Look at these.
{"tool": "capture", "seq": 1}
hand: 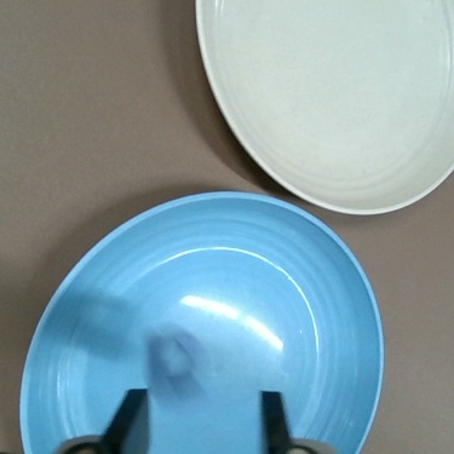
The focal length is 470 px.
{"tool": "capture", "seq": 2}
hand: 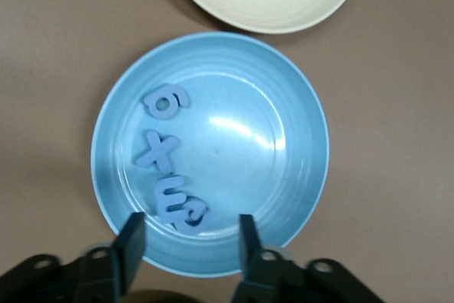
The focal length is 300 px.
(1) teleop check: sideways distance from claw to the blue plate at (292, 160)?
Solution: right 8.5 cm
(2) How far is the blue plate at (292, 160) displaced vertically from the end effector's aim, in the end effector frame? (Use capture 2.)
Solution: up 2.0 cm
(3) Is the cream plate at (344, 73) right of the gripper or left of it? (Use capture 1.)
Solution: right
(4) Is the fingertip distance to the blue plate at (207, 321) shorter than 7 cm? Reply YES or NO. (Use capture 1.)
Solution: NO
